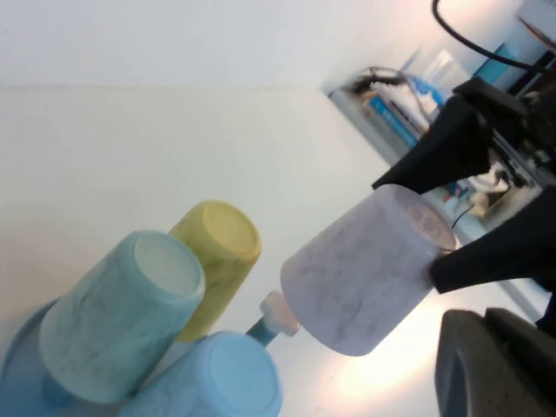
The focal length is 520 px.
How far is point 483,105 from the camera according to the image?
30.7 cm

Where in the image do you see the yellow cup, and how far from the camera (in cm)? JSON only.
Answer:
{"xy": [220, 261], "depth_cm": 34.9}

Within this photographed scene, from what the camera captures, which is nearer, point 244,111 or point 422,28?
point 244,111

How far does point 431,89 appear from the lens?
1.37 m

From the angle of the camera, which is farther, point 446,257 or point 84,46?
point 84,46

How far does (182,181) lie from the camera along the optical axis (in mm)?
644

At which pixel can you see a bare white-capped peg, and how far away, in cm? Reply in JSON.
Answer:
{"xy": [276, 314], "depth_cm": 33.4}

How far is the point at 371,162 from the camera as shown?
105.3 cm

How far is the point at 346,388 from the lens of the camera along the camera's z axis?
0.56m

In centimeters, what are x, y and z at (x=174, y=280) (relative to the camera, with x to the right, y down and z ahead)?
(-5.7, 3.7, 29.8)

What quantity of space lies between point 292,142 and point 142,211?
15.59 inches

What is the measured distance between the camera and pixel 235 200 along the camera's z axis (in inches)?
26.78

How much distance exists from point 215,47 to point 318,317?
0.56 metres

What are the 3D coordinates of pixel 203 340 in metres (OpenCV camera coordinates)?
(-0.040, 0.070, 0.297)

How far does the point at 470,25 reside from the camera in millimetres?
1342

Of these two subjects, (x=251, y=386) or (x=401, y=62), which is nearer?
(x=251, y=386)

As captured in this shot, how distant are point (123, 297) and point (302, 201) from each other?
20.01 inches

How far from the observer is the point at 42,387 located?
36.8 cm

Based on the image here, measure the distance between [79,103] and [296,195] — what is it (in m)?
0.32
